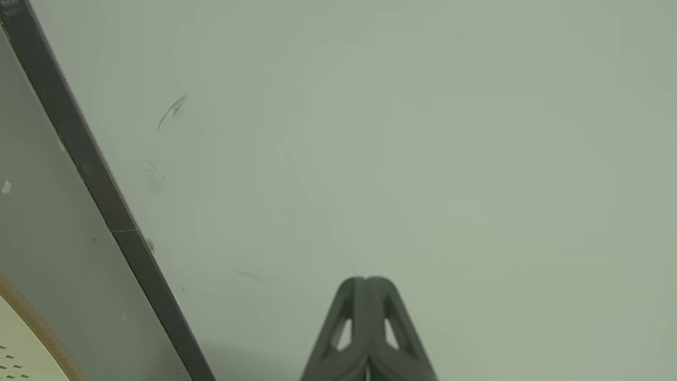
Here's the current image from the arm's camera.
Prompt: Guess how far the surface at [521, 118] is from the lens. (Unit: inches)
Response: ~21.1 in.

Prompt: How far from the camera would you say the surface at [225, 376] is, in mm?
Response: ~893 mm.

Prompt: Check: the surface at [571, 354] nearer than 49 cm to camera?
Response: No.

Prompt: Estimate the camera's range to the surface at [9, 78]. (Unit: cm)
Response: ~62.6 cm.

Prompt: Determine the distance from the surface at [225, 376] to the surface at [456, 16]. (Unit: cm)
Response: ~77.1 cm.

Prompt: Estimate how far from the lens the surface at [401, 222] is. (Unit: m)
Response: ~0.639 m.

